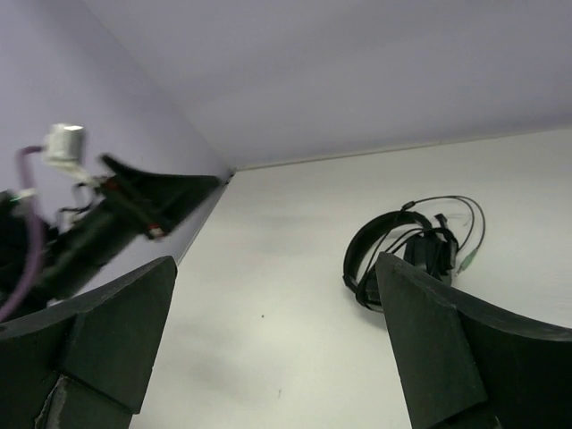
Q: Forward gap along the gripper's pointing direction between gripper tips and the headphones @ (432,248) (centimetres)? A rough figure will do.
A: Estimated 19 centimetres.
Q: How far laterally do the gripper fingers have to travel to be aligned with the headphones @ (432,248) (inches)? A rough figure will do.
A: My estimate is 8 inches to the right.
